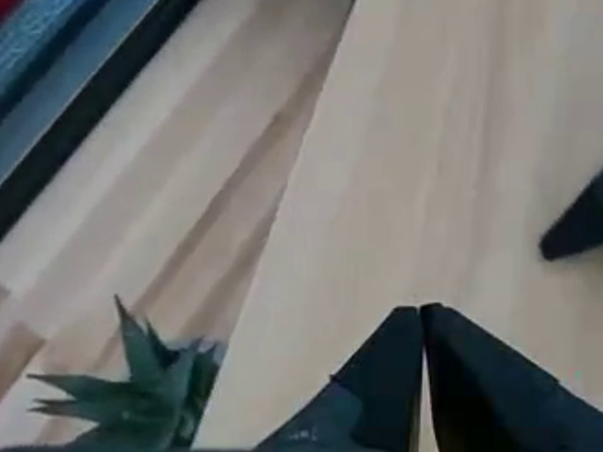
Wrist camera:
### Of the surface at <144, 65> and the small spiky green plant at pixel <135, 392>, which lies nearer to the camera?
the small spiky green plant at pixel <135, 392>

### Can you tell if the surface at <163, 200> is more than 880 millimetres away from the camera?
no

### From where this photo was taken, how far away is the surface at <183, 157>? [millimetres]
509 millimetres

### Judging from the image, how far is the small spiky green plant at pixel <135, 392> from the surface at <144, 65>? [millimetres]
293 millimetres

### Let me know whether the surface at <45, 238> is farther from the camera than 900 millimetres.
no

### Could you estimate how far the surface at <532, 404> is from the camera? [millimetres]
65 millimetres

